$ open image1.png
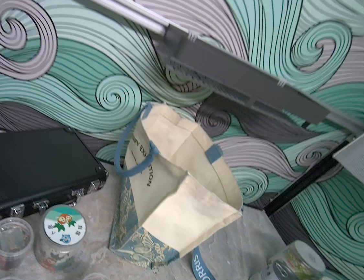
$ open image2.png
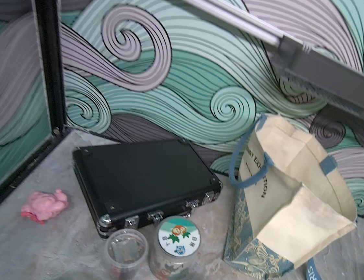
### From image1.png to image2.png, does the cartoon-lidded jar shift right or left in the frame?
Right.

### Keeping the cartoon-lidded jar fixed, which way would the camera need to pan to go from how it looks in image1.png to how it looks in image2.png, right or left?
Left.

